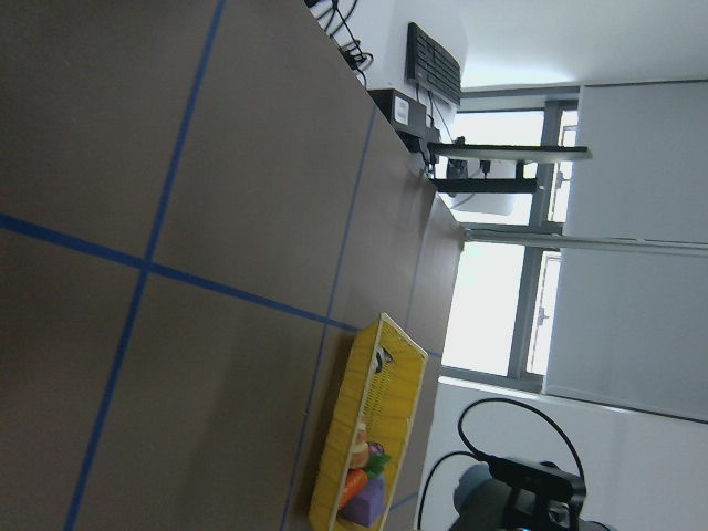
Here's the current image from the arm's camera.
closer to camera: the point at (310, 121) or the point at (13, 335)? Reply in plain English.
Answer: The point at (13, 335) is nearer the lens.
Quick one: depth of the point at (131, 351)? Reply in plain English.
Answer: 486 millimeters.
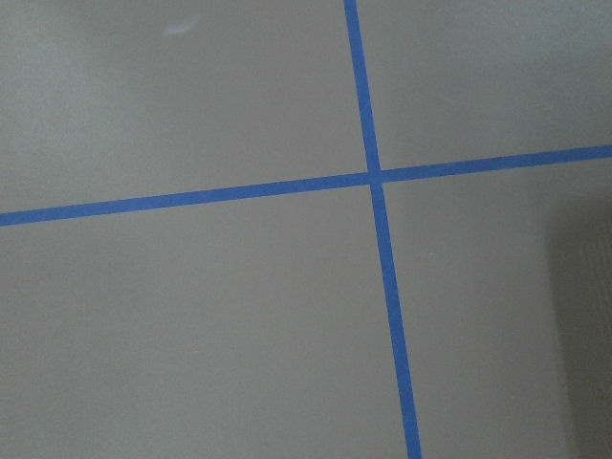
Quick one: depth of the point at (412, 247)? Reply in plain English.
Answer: 345 millimeters.
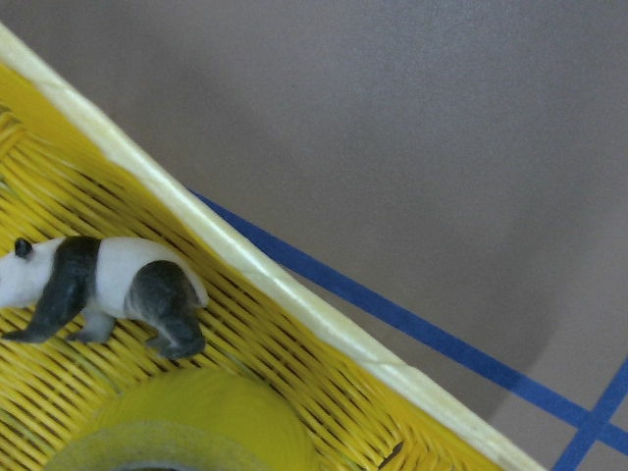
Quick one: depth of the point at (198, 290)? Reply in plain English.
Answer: 181 millimeters.
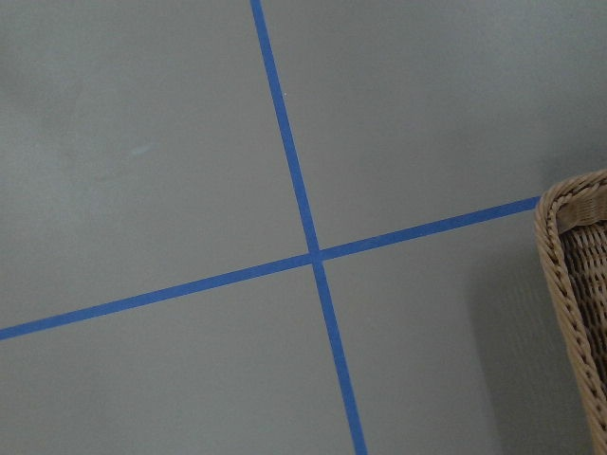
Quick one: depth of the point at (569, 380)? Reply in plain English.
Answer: 370 millimeters.
